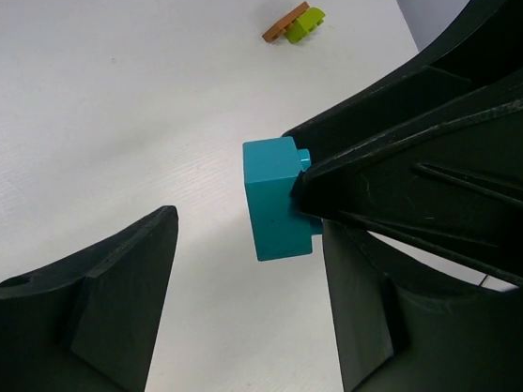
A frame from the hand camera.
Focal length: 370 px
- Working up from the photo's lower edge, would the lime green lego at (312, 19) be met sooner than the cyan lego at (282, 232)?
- No.
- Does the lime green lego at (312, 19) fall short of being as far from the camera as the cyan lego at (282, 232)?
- No.
